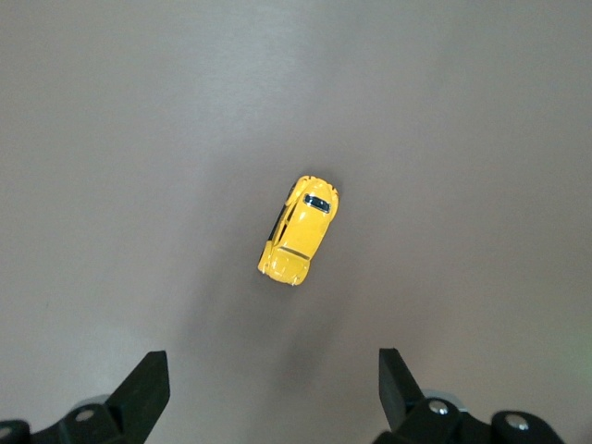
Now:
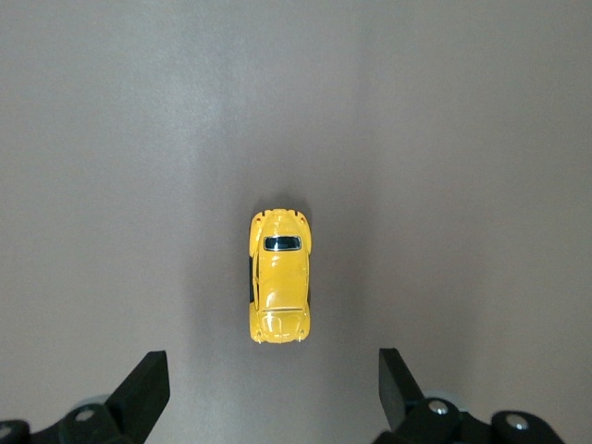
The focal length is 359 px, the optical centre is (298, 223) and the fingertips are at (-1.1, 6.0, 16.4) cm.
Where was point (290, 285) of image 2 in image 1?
[309, 235]
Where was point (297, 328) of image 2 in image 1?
[295, 274]
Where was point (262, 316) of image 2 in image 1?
[275, 252]
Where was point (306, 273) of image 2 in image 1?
[323, 233]
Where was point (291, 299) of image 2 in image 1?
[305, 246]
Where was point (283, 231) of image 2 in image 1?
[320, 195]
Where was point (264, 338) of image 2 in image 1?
[268, 270]
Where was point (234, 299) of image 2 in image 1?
[257, 232]
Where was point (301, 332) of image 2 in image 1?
[296, 278]
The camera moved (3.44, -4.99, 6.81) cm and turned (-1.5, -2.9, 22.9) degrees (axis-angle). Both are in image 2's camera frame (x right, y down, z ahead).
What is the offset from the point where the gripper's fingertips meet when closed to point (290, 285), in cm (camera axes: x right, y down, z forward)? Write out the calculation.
Match in image 1: (309, 235)
Lens distortion: small
Corrected for the turn = (309, 235) rotated by (1.5, 2.9, -22.9) degrees = (329, 217)
Parallax in y = 217 - 285 = -68 px
Pixels from centre = 217 - 223 = -6 px
Depth = (focal length · move down - pixels from centre · move ahead) / parallax = (359 · (-4.99) - (-6) · 6.81) / (-68) = (-1791.41 - (-40.86)) / (-68) = -1750.55 / (-68) = 25.7 cm
Right of the camera = (x - centre x) · depth / focal length = (290 - 298) · 25.7 / 359 = -0.6 cm
Down from the camera = (y - centre y) · depth / focal length = (285 - 223) · 25.7 / 359 = 4.4 cm
From the fingertips = (right, down, depth) - fingertips = (-0.6, 4.4, 25.7) - (-1.1, 6.0, 16.4) = (0.5, -1.6, 9.3) cm
Would closing now pinch that exact spot? no
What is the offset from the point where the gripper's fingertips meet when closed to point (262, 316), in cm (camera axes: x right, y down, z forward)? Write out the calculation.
Match in image 1: (275, 252)
Lens distortion: small
Corrected for the turn = (275, 252) rotated by (1.5, 2.9, -22.9) degrees = (304, 246)
Parallax in y = 246 - 316 = -70 px
Pixels from centre = 246 - 223 = 23 px
Depth = (focal length · move down - pixels from centre · move ahead) / parallax = (359 · (-4.99) - 23 · 6.81) / (-70) = (-1791.41 - 156.63) / (-70) = -1948.04 / (-70) = 27.8 cm
Right of the camera = (x - centre x) · depth / focal length = (262 - 298) · 27.8 / 359 = -2.8 cm
Down from the camera = (y - centre y) · depth / focal length = (316 - 223) · 27.8 / 359 = 7.2 cm
From the fingertips = (right, down, depth) - fingertips = (-2.8, 7.2, 27.8) - (-1.1, 6.0, 16.4) = (-1.7, 1.2, 11.4) cm
Would closing now pinch that exact spot? no
